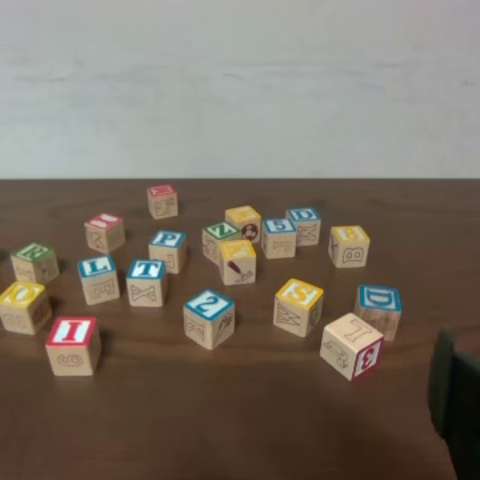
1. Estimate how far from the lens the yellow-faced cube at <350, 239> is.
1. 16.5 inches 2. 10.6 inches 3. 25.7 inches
1.
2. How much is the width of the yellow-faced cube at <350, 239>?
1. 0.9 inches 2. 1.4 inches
2.
